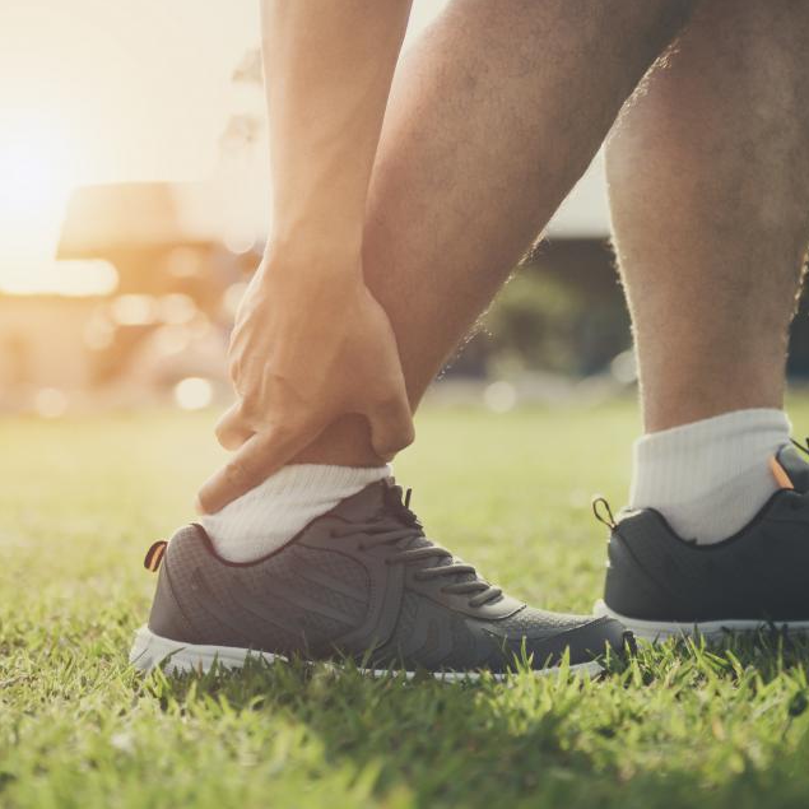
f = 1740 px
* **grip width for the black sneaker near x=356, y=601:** 10.2 cm
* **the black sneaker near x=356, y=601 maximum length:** 27.1 cm
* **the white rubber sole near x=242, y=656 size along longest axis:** 27.8 cm
